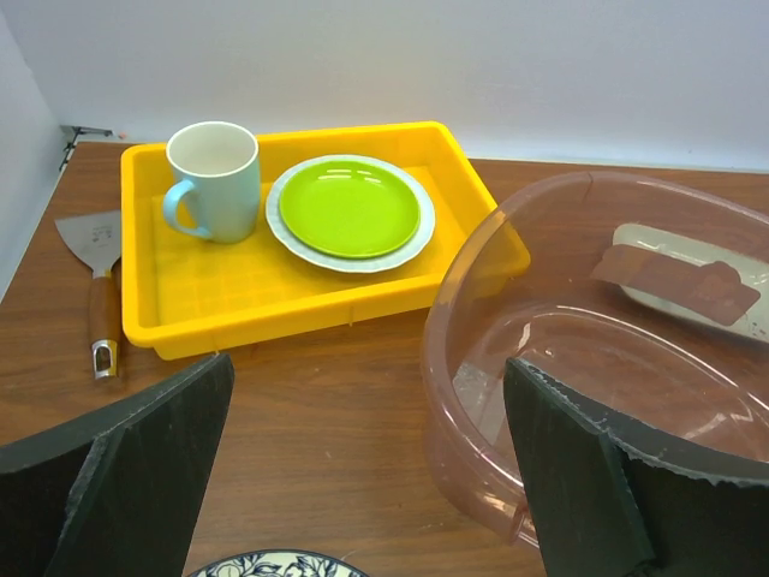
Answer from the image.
Relative to the gripper in the camera image, which side does the pale mug leave unoccupied, left or right? Right
Sideways bump of the pale mug with the gripper: leading edge is left or right, camera view? Left
